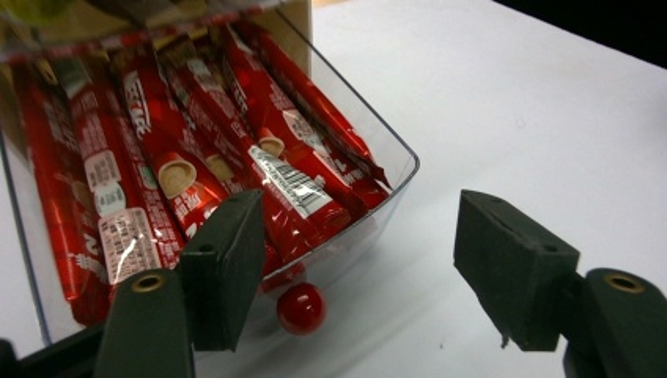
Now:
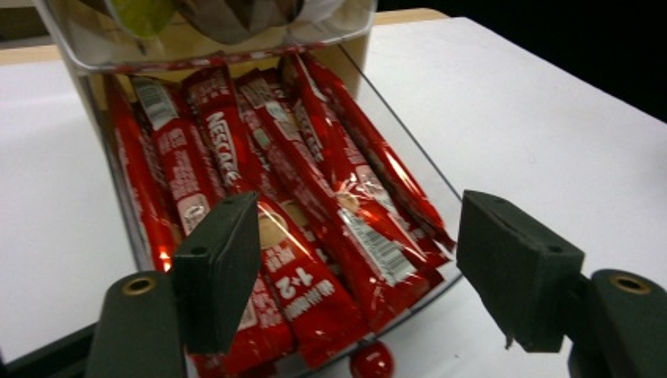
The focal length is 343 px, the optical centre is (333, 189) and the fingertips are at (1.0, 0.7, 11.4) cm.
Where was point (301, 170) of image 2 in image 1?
[218, 119]
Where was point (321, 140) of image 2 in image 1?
[245, 90]
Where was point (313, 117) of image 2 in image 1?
[236, 69]
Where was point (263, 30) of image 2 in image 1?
out of view
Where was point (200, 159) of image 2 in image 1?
[113, 120]
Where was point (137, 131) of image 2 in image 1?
[43, 97]
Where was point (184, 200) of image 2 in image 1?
[91, 158]
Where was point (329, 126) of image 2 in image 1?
[252, 75]
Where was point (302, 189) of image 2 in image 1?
[220, 138]
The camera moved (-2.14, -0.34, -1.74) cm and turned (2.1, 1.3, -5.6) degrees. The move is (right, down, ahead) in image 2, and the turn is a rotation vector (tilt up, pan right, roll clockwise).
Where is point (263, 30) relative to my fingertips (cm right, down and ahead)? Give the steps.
In image 1: out of view, so can't triangulate
Estimated depth ≈ 13.2 cm
Right of the camera = (x - centre x) × depth / focal length = (263 - 333) × 13.2 / 343 = -2.7 cm
Down from the camera = (y - centre y) × depth / focal length = (30 - 189) × 13.2 / 343 = -6.1 cm
From the fingertips = (right, down, depth) - fingertips = (-2.7, -6.1, 13.2) - (1.0, 0.7, 11.4) = (-3.7, -6.8, 1.8) cm
Between the fingers? no
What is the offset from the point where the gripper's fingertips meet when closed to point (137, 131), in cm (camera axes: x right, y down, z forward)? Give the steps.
In image 1: (43, 97)
Lens distortion: small
Corrected for the turn = (43, 97) rotated by (-2.1, -1.3, 5.6) degrees = (43, 80)
Shift in x = 43 - 137 = -94 px
Pixels from centre = 43 - 333 = -290 px
Depth = (focal length × move right - pixels from centre × move ahead) / shift = (343 × (-2.14) - (-290) × (-1.74)) / (-94) = (-734.02 - 504.6) / (-94) = -1238.62 / (-94) = 13.2 cm
Right of the camera = (x - centre x) × depth / focal length = (137 - 333) × 13.2 / 343 = -7.5 cm
Down from the camera = (y - centre y) × depth / focal length = (131 - 189) × 13.2 / 343 = -2.2 cm
From the fingertips = (right, down, depth) - fingertips = (-7.5, -2.2, 13.2) - (1.0, 0.7, 11.4) = (-8.5, -2.9, 1.8) cm
Between the fingers? no
